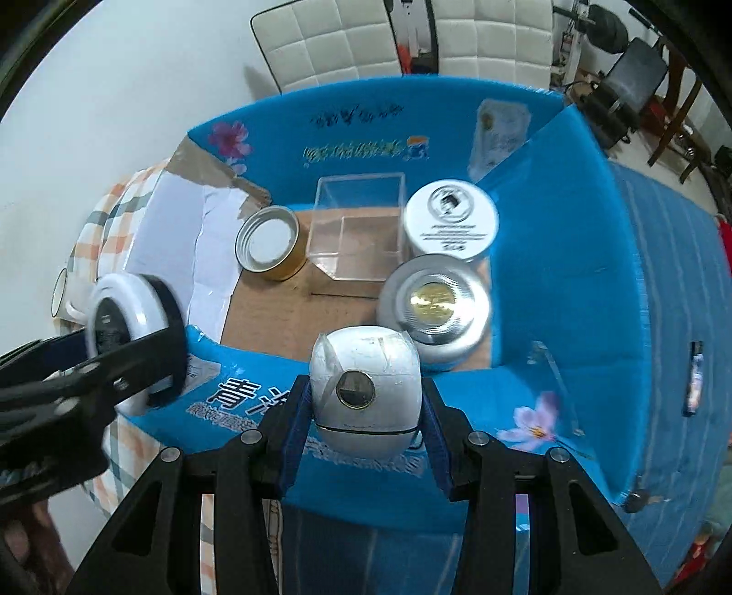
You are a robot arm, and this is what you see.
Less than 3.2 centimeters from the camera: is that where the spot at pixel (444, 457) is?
No.
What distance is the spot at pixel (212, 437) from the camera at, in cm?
13.2 centimeters.
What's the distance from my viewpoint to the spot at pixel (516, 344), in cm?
17.3 centimeters.
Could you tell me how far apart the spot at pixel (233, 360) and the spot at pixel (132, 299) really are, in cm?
13.6 centimeters.
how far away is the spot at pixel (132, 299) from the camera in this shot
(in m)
0.092 meters.
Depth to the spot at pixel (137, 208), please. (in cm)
33.9 centimeters.
